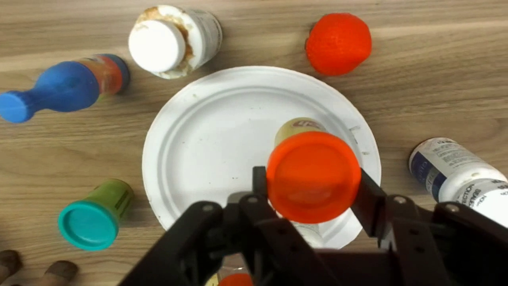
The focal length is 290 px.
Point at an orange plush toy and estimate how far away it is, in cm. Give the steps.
Location: (339, 44)
Edges: (305, 44), (371, 44)
Size in pixels = 371 - 305 = 66 px
Real size: about 4.5 cm
Depth = focal length * real size / size in pixels = 290 * 4.5 / 66 = 19.8 cm
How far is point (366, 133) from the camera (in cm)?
25.0
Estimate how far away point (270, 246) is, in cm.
8.9
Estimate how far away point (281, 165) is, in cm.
14.6
